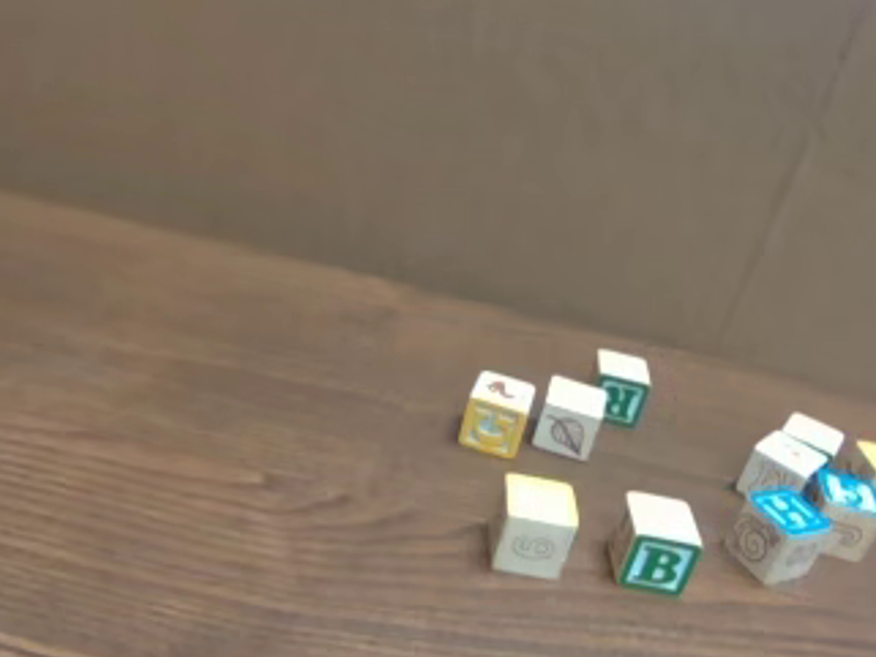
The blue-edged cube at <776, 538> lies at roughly 41 cm from the camera.
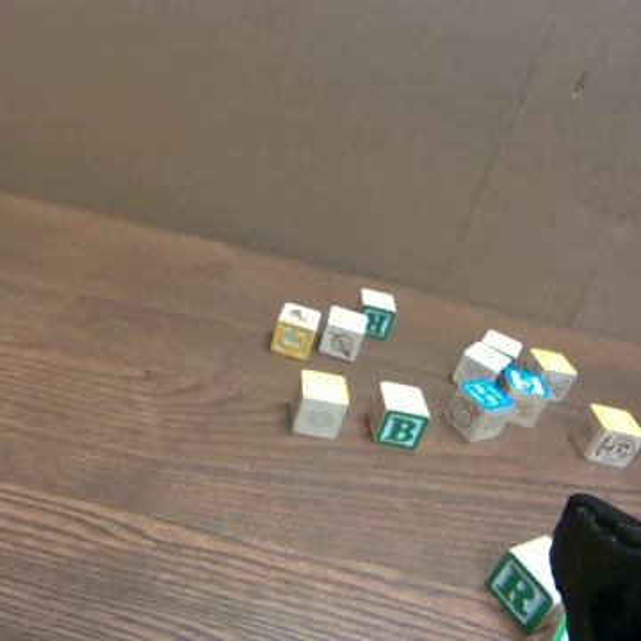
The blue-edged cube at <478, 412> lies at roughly 41 cm from the camera.
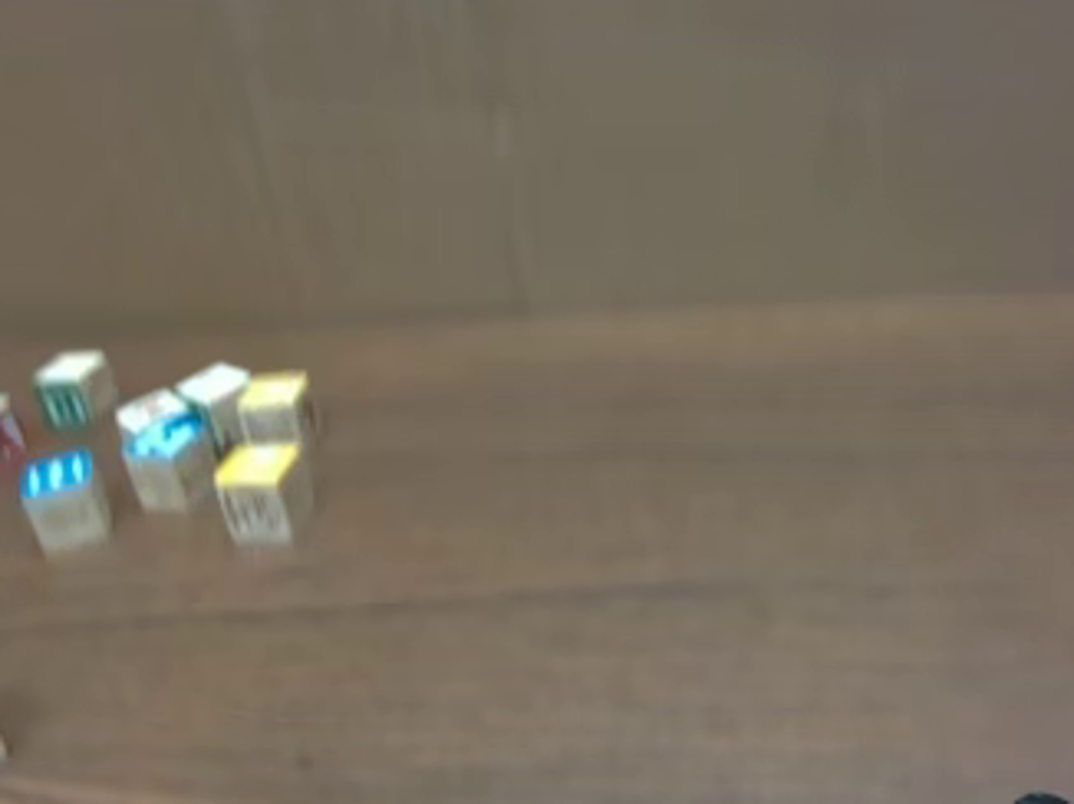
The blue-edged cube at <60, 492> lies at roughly 48 cm from the camera.
